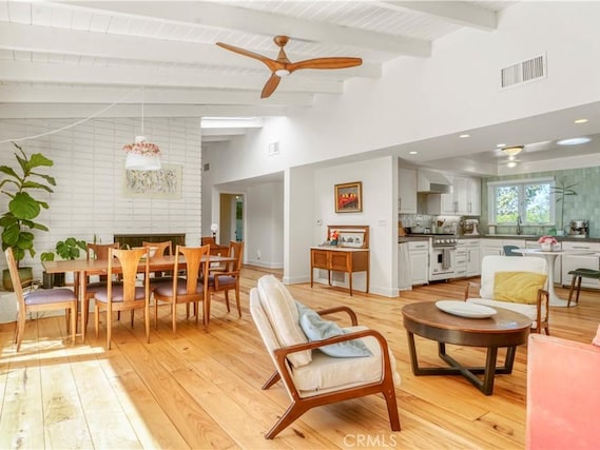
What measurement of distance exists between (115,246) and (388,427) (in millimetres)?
3889

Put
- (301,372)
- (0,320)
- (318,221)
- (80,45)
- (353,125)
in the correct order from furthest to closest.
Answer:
(318,221) > (353,125) > (0,320) > (80,45) > (301,372)

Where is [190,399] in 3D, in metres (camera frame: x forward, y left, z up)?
(2.44, 0.71, -1.14)

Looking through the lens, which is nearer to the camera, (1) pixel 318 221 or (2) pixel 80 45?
(2) pixel 80 45

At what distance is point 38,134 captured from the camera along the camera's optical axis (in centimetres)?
582

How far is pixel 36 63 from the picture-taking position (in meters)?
4.10

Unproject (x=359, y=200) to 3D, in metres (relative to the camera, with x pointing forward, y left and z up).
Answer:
(6.43, -1.02, 0.42)

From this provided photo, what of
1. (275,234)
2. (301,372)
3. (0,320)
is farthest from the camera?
(275,234)

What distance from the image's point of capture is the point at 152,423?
2165 millimetres

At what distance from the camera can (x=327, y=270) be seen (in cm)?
680

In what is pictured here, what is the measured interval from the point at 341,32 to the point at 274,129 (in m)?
4.06

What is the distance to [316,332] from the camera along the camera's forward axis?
6.83 ft

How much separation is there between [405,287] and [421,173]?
2285mm

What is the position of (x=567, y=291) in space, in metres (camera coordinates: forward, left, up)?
(6.16, -4.44, -1.10)

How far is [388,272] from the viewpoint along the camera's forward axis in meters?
5.95

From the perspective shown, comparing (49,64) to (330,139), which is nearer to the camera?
(49,64)

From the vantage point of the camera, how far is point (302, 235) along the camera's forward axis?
743cm

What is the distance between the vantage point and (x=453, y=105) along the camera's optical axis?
4.23 m

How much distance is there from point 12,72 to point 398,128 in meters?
4.48

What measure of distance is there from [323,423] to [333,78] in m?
4.49

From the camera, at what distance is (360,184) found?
6.41 meters

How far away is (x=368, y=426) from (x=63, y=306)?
2964 millimetres
